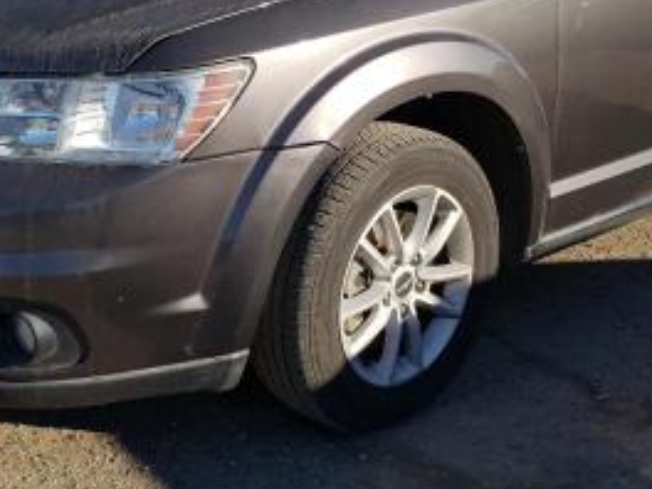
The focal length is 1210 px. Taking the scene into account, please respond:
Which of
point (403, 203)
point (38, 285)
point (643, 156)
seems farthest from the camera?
point (643, 156)

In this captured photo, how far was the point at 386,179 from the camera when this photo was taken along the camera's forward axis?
2802mm

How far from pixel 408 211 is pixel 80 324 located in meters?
0.90

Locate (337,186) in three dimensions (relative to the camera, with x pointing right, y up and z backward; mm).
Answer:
(26, 131, -2712)

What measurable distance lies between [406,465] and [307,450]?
0.25 metres

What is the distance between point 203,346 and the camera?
8.73 ft

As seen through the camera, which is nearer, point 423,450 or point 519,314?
point 423,450

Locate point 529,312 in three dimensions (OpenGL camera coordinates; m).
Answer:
(0.65, -0.21, -3.86)

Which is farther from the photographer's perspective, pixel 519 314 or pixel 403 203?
pixel 519 314

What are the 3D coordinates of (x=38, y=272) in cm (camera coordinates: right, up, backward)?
(-58, -5, -248)

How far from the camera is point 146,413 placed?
3.20 meters

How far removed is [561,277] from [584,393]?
90 cm

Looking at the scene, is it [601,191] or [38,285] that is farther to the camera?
[601,191]

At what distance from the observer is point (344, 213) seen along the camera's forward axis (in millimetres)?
2728

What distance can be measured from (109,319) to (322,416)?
640mm

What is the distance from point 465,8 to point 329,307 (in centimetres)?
80

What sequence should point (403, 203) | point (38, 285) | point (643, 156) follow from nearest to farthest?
point (38, 285) → point (403, 203) → point (643, 156)

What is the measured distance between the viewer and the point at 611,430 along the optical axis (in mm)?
3109

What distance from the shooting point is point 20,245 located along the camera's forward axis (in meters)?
2.47

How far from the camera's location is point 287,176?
261 centimetres

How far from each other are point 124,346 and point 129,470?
1.53 feet

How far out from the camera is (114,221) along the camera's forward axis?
2.47 m

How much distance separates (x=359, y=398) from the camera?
9.77ft
